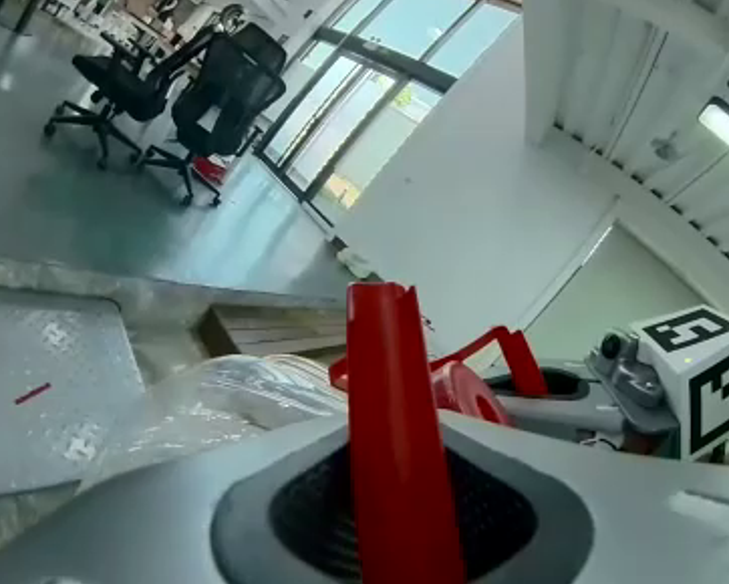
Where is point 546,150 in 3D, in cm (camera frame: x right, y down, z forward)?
(187.8, -145.2, 260.2)

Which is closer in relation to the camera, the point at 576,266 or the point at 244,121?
the point at 244,121

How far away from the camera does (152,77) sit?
1227 millimetres

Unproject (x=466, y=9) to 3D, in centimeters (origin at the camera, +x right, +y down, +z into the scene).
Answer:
(147.0, -426.8, 329.3)

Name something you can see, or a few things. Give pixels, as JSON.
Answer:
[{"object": "handle", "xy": [399, 478]}]

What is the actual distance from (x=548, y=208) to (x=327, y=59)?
4.39 meters

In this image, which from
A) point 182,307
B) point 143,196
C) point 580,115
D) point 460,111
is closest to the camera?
point 182,307

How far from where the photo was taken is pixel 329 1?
4.13m

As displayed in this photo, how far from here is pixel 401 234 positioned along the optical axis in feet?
10.81

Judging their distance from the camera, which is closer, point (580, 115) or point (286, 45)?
point (580, 115)

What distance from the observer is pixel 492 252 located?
2865 millimetres

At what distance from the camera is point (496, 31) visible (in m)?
3.11

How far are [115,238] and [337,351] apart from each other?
56.07 inches

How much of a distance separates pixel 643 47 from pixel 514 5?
133.28 inches

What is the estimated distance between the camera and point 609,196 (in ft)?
7.68

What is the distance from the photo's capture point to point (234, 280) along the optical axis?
1546mm

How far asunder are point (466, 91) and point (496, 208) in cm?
153.3

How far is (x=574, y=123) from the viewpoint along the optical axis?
2.21m
